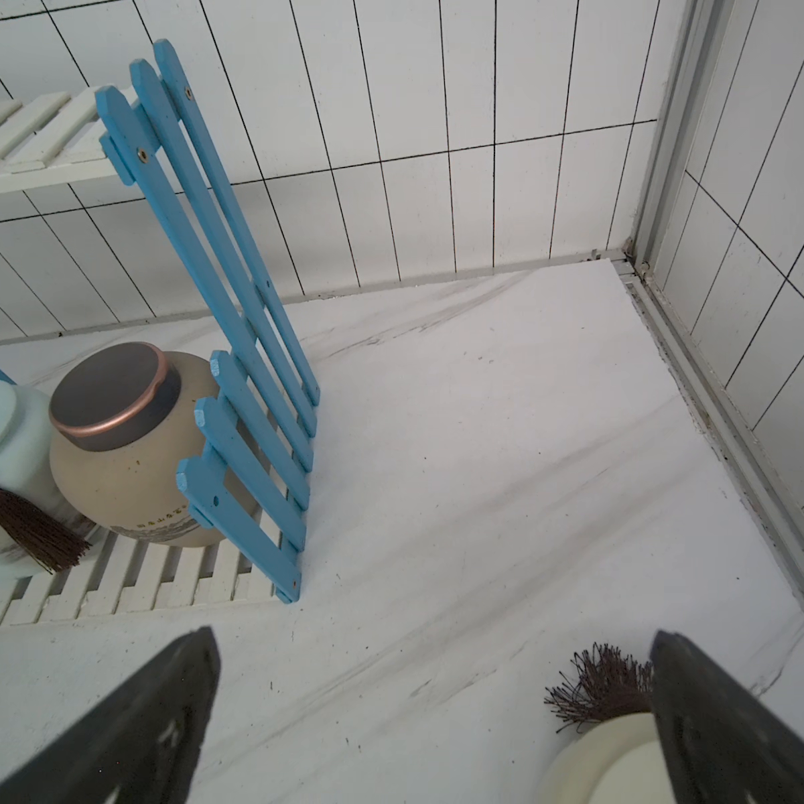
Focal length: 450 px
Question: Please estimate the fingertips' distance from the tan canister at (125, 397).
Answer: 265 millimeters

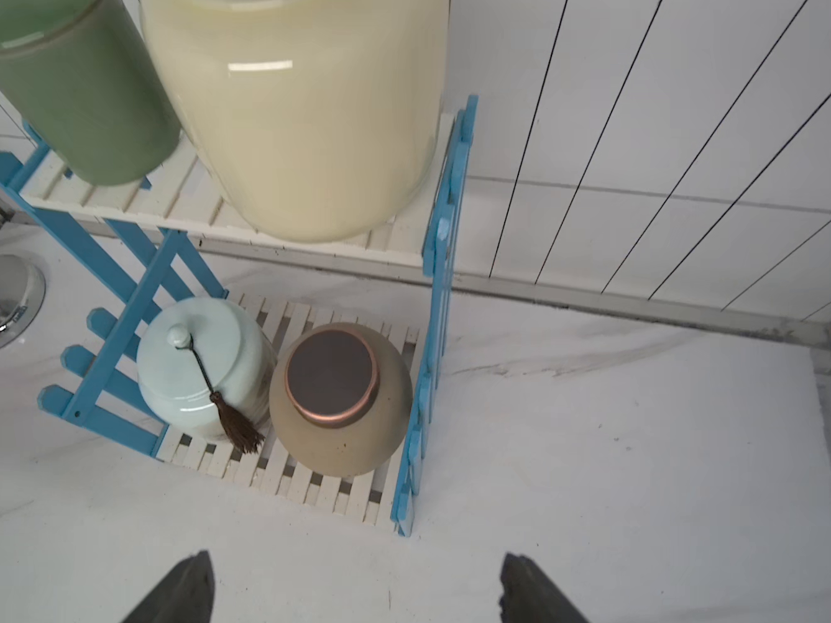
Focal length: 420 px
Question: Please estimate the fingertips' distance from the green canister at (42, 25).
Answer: 258 millimeters

